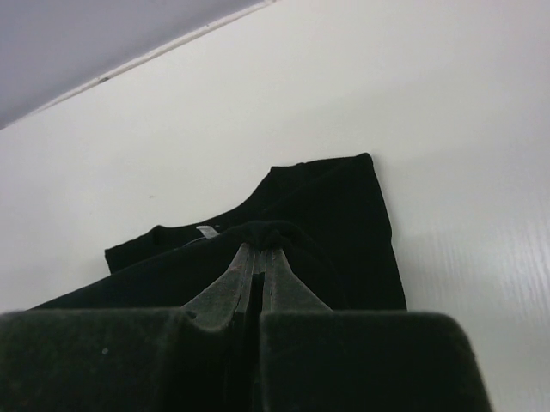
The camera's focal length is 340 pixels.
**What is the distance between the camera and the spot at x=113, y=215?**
About 15.3 in.

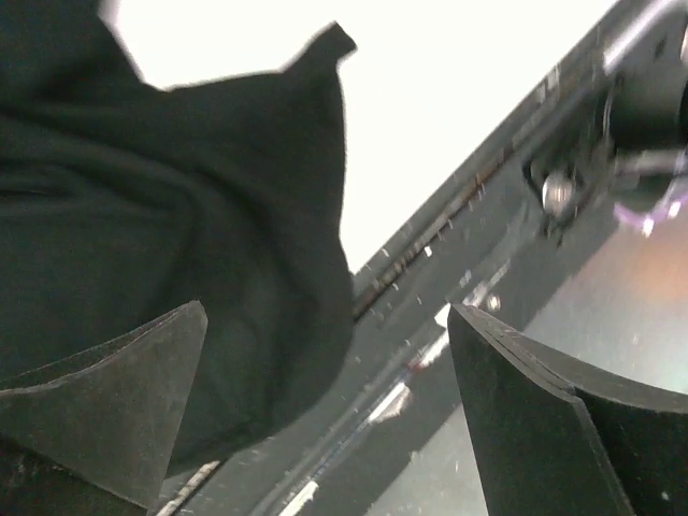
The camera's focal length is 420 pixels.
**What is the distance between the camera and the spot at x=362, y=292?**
About 11.3 in.

